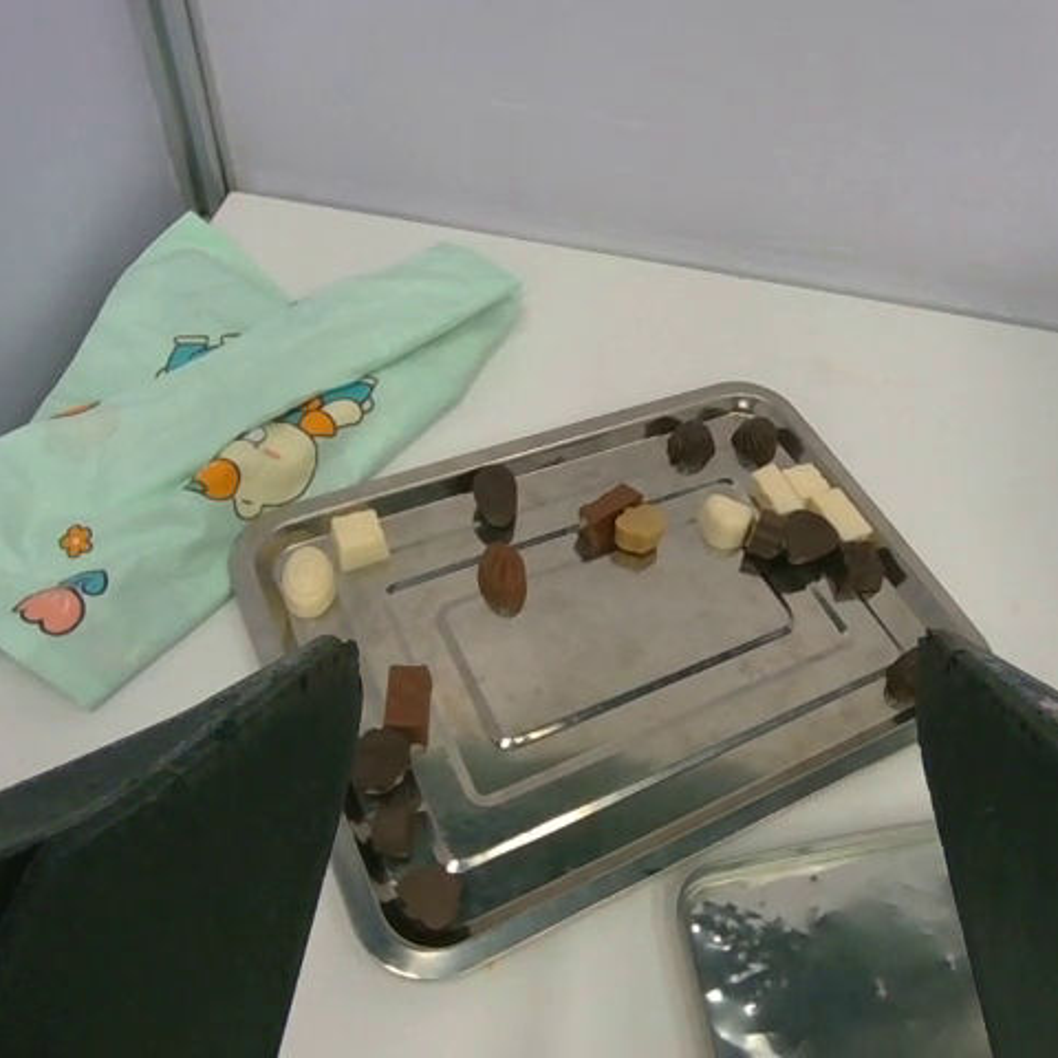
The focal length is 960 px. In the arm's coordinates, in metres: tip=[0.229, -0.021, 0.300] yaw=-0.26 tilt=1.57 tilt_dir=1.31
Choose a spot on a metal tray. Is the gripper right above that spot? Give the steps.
Metal tray: pixel (655, 706)
Spot straight below the gripper: (543, 1046)
Offset right in the image ≈ 0.047 m
Offset up in the image ≈ 0.154 m
Image right, in the arm's axes = (cos(yaw), sin(yaw)) = (cos(-0.26), sin(-0.26)) = (0.966, -0.257)
Image up, in the arm's axes = (-sin(yaw), cos(yaw)) = (0.257, 0.966)
Move = offset right · image right + offset up · image up = 0.047 · (0.966, -0.257) + 0.154 · (0.257, 0.966) = (0.085, 0.137) m
New position = tip + move = (0.229, -0.021) + (0.085, 0.137) = (0.314, 0.116) m
Distance to move = √(0.085² + 0.137²) = 0.161 m
Lined up (within 0.02 m)? 0.161 ≥ 0.02, so no
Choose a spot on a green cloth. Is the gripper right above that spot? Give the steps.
Green cloth: pixel (239, 397)
Spot straight below the gripper: (543, 1046)
Offset right in the image ≈ -0.184 m
Offset up in the image ≈ 0.302 m
Image right, in the arm's axes = (cos(yaw), sin(yaw)) = (cos(-0.26), sin(-0.26)) = (0.966, -0.257)
Image up, in the arm's axes = (-sin(yaw), cos(yaw)) = (0.257, 0.966)
Move = offset right · image right + offset up · image up = -0.184 · (0.966, -0.257) + 0.302 · (0.257, 0.966) = (-0.100, 0.339) m
New position = tip + move = (0.229, -0.021) + (-0.100, 0.339) = (0.129, 0.318) m
Distance to move = √((-0.100)² + 0.339²) = 0.353 m
Lined up (within 0.02 m)? 0.353 ≥ 0.02, so no
